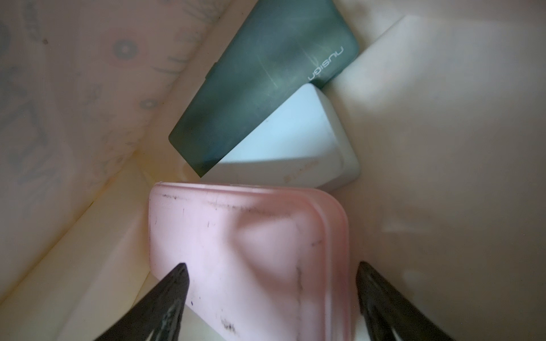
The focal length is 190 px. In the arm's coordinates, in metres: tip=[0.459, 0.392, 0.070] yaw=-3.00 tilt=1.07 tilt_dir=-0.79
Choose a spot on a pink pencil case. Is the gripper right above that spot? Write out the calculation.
Pink pencil case: pixel (242, 245)
Spot straight below the gripper: (270, 275)
Offset right in the image ~ -0.008 m
Offset up in the image ~ 0.013 m
Image right, in the arm's axes = (cos(yaw), sin(yaw)) = (cos(-3.00), sin(-3.00)) = (-0.990, -0.141)
Image up, in the arm's axes = (-sin(yaw), cos(yaw)) = (0.141, -0.990)
Move = offset right * image right + offset up * image up = -0.008 * (-0.990, -0.141) + 0.013 * (0.141, -0.990) = (0.010, -0.012) m
New position = tip + move = (0.459, 0.392) + (0.010, -0.012) = (0.469, 0.380) m
Length of the move = sqrt(0.010**2 + (-0.012)**2) = 0.016 m
Lined up (within 0.02 m)? 0.016 < 0.02, so yes
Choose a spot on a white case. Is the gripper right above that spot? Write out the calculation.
White case: pixel (292, 141)
Spot straight below the gripper: (270, 275)
Offset right in the image ~ 0.005 m
Offset up in the image ~ 0.071 m
Image right, in the arm's axes = (cos(yaw), sin(yaw)) = (cos(-3.00), sin(-3.00)) = (-0.990, -0.141)
Image up, in the arm's axes = (-sin(yaw), cos(yaw)) = (0.141, -0.990)
Move = offset right * image right + offset up * image up = 0.005 * (-0.990, -0.141) + 0.071 * (0.141, -0.990) = (0.005, -0.071) m
New position = tip + move = (0.459, 0.392) + (0.005, -0.071) = (0.464, 0.321) m
Length of the move = sqrt(0.005**2 + (-0.071)**2) = 0.071 m
Lined up (within 0.02 m)? 0.071 >= 0.02, so no
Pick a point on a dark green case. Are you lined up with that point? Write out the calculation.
Dark green case: pixel (260, 88)
Spot straight below the gripper: (270, 275)
Offset right in the image ~ -0.011 m
Offset up in the image ~ 0.110 m
Image right, in the arm's axes = (cos(yaw), sin(yaw)) = (cos(-3.00), sin(-3.00)) = (-0.990, -0.141)
Image up, in the arm's axes = (-sin(yaw), cos(yaw)) = (0.141, -0.990)
Move = offset right * image right + offset up * image up = -0.011 * (-0.990, -0.141) + 0.110 * (0.141, -0.990) = (0.026, -0.107) m
New position = tip + move = (0.459, 0.392) + (0.026, -0.107) = (0.485, 0.285) m
Length of the move = sqrt(0.026**2 + (-0.107)**2) = 0.110 m
Lined up (within 0.02 m)? 0.110 >= 0.02, so no
